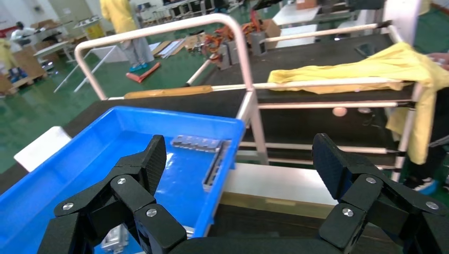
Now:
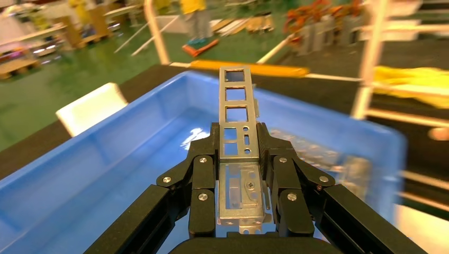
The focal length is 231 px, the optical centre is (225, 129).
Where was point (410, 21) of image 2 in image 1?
[310, 26]
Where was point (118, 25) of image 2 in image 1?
[51, 63]
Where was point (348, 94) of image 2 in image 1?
[237, 99]
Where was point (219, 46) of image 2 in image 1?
[163, 67]
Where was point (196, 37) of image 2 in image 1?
[137, 64]
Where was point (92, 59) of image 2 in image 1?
[29, 103]
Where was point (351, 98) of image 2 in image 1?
[239, 101]
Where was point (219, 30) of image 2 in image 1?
[160, 53]
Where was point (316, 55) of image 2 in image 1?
[236, 67]
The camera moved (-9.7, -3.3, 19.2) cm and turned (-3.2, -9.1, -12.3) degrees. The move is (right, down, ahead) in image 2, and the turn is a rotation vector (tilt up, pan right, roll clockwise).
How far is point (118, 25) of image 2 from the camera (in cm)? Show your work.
Match in image 1: (51, 63)
Lens distortion: small
Without the rotation = (51, 63) rotated by (3.2, 9.1, 12.3) degrees = (117, 26)
Parallax in x = 117 − 118 = -1 px, too small to triangulate
Depth by eye ≈ 585.9 cm
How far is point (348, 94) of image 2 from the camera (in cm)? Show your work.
Match in image 1: (237, 99)
Lens distortion: small
Without the rotation = (237, 99) rotated by (3.2, 9.1, 12.3) degrees = (282, 92)
Parallax in x = 282 − 348 = -66 px
Pixels from centre = 282 − 225 = 57 px
Depth = (focal length × move right − pixels from centre × move ahead) / parallax = (231 × (-9.7) − 57 × 19.2) / (-66) = (-2240.7 − 1094.4) / (-66) = -3335.1 / (-66) = 50.5 cm
